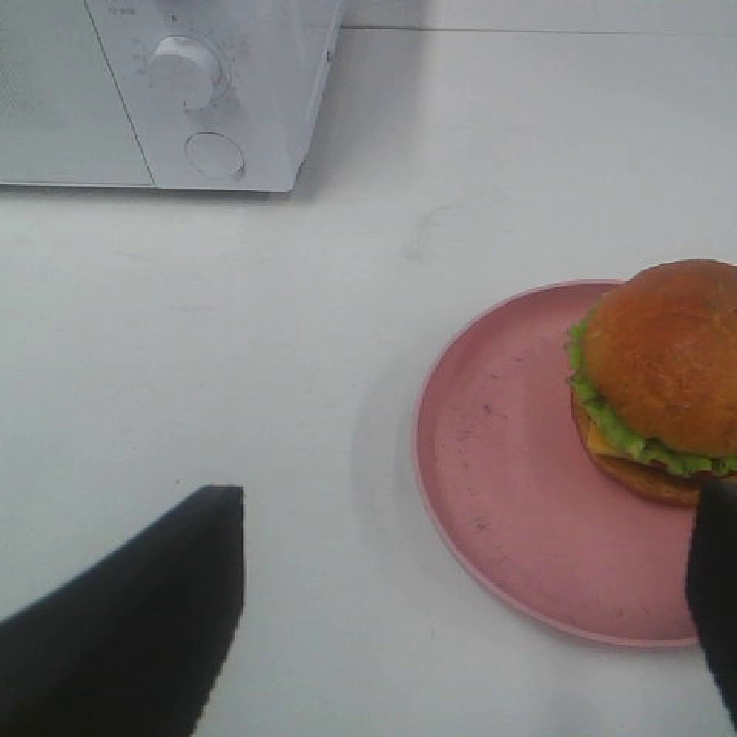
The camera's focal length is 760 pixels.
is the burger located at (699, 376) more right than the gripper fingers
Yes.
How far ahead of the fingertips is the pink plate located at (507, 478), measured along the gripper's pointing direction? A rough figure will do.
24 centimeters.
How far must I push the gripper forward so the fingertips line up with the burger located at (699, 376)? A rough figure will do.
19 centimeters.
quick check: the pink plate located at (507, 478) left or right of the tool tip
Right.
